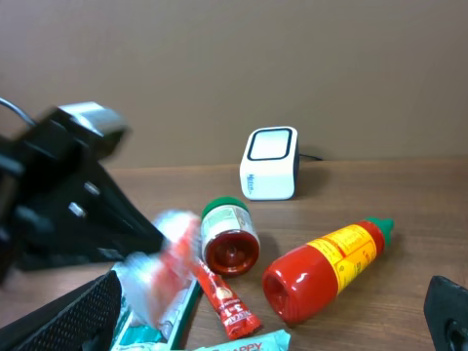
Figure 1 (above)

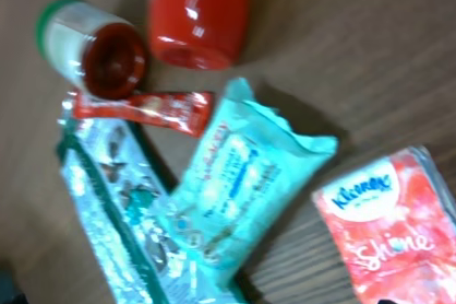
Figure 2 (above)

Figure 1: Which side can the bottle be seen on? Right
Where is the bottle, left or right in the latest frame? Left
